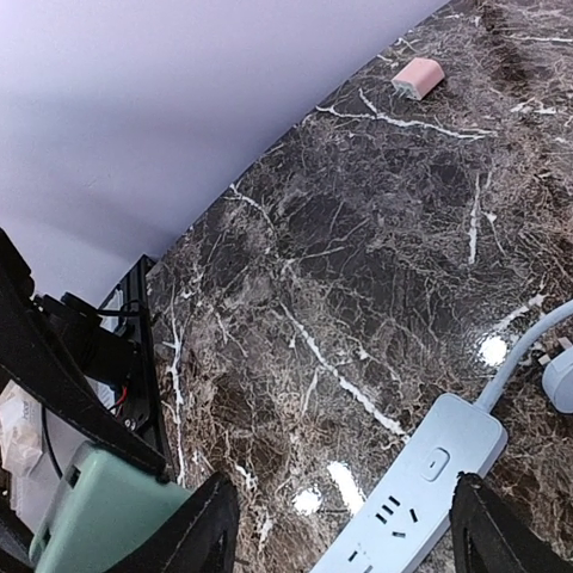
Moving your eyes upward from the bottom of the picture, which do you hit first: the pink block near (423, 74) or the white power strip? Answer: The white power strip.
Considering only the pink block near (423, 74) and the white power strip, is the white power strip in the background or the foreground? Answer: The foreground.
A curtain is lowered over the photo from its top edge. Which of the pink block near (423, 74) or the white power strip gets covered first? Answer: The pink block.
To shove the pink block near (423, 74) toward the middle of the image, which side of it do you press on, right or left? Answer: Right.
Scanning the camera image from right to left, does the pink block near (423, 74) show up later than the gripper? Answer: No.
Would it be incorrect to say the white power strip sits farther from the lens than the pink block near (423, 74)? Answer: Yes.
